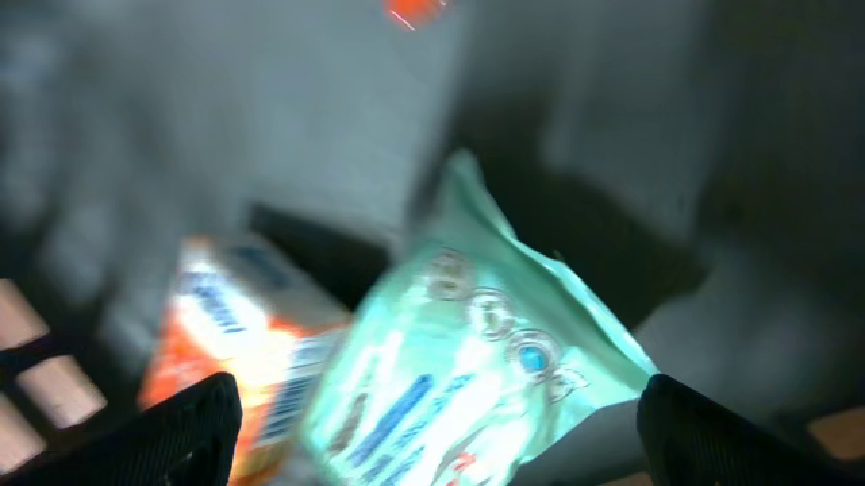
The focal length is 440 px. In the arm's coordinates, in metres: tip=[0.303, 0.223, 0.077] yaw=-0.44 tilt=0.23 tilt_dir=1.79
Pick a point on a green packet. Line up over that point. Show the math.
Green packet: pixel (488, 353)
Going straight down, the gripper lands at: (448, 330)
Gap right in the image: about 0.012 m
Gap up in the image: about -0.005 m
Image right, in the arm's axes = (cos(yaw), sin(yaw)) = (cos(-0.44), sin(-0.44)) = (0.905, -0.426)
Image up, in the arm's axes = (-sin(yaw), cos(yaw)) = (0.426, 0.905)
Move = gap right * image right + gap up * image up = 0.012 * (0.905, -0.426) + (-0.005) * (0.426, 0.905) = (0.009, -0.010) m
Target = tip + move = (0.303, 0.223) + (0.009, -0.010) = (0.312, 0.213) m
Length of the move = sqrt(0.009^2 + (-0.010)^2) = 0.013 m
Lined up to begin with (within 0.02 m)? 0.013 < 0.02, so yes
